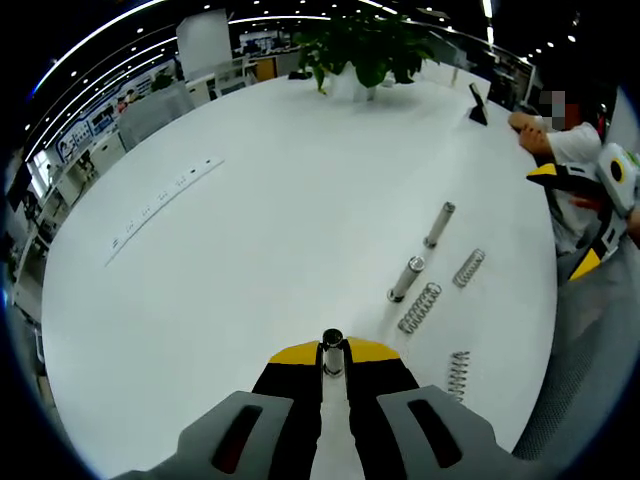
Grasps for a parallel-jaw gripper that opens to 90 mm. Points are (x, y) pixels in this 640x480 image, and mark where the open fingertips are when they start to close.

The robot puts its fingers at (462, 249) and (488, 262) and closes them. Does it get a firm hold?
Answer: Yes

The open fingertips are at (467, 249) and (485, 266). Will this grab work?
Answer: Yes

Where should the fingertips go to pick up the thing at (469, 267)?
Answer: [[460, 246], [489, 274]]

